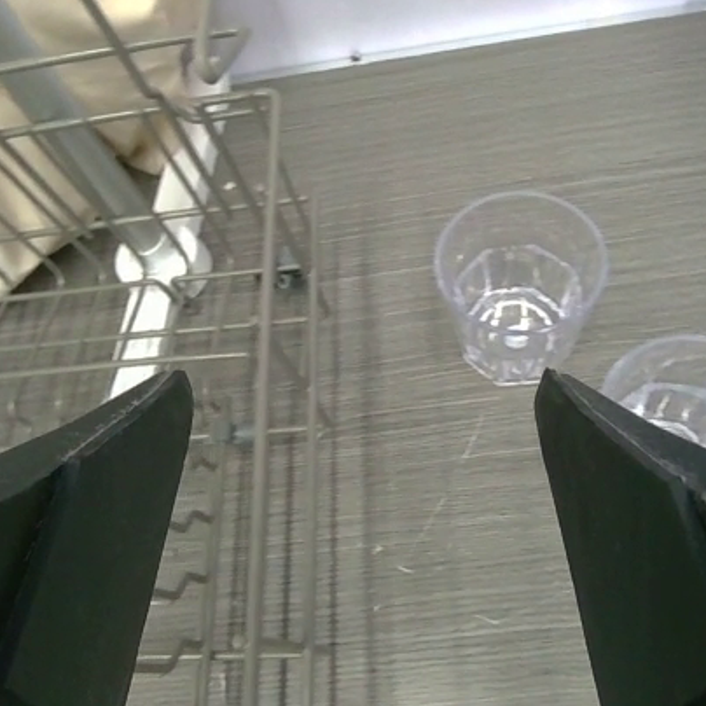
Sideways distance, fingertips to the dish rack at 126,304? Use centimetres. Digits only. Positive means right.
-16.5
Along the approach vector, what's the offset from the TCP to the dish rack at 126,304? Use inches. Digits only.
8.6
